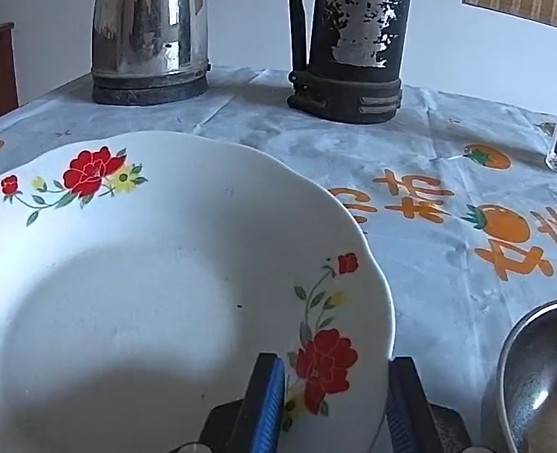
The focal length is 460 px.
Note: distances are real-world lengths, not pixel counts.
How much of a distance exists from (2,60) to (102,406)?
2477 millimetres

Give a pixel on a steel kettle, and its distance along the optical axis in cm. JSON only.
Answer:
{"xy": [150, 11], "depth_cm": 50.0}

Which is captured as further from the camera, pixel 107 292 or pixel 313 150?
pixel 313 150

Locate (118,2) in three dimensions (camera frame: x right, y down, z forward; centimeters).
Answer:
(-20.2, -27.4, 49.4)

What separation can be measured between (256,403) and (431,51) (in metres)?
1.794

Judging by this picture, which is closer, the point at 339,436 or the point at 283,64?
the point at 339,436

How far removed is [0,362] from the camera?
143 millimetres

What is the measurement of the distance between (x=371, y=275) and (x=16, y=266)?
138mm

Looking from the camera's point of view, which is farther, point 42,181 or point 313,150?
point 313,150

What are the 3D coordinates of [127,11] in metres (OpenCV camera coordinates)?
(-0.190, -0.261, 0.498)

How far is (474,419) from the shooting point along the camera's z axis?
0.179 meters

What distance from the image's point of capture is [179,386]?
14.5 cm

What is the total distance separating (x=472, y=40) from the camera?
1564 millimetres

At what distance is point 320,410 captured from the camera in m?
0.119

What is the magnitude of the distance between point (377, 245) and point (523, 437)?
0.552ft

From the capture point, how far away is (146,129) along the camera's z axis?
0.460 metres

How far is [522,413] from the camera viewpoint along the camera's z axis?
0.477 feet

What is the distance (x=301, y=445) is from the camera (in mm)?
112
